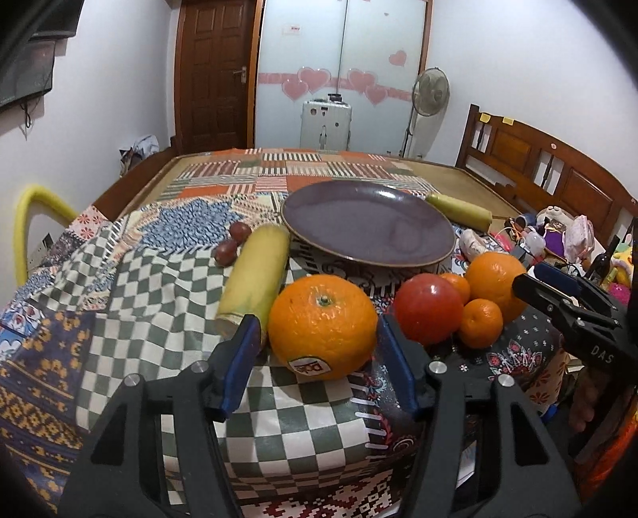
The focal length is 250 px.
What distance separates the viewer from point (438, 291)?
141mm

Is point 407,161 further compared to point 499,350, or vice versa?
point 407,161

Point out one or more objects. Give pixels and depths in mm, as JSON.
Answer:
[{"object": "sticker", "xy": [310, 366], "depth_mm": 109}, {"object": "red tomato", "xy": [429, 307], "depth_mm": 137}, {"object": "purple plate", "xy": [367, 223], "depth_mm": 274}]

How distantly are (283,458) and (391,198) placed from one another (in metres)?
0.314

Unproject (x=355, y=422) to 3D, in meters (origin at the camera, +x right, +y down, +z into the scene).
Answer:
(0.019, 0.090, 0.110)

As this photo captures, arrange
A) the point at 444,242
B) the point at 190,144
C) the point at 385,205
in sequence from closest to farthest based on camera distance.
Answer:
1. the point at 444,242
2. the point at 385,205
3. the point at 190,144

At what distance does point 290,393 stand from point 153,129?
2.652m

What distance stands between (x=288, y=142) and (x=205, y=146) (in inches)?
43.30

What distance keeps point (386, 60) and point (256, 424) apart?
246.6 centimetres

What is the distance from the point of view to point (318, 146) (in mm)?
1725

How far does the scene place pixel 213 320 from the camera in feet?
0.526

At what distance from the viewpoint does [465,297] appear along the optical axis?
16.7 cm

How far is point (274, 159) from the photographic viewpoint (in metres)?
1.088

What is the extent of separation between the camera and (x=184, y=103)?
6.504 ft

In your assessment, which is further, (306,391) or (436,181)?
(436,181)

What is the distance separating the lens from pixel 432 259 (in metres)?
0.204

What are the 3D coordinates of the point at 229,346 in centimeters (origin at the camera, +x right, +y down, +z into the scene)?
(-3.5, 3.5, 8.6)

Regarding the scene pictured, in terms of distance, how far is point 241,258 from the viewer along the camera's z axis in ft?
0.569
